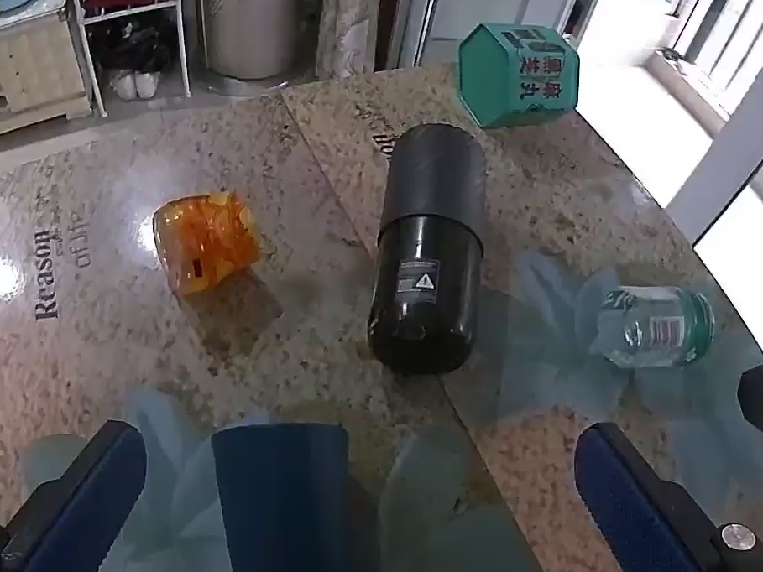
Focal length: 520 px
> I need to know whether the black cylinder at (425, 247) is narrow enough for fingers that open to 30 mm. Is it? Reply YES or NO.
NO
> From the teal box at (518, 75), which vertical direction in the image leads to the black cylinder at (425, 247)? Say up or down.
down
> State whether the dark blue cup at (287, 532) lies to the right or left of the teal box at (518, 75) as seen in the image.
left
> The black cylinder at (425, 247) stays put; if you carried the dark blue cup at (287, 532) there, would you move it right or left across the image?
right
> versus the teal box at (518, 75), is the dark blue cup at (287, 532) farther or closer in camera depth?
closer
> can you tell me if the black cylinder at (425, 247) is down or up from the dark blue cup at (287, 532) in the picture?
up
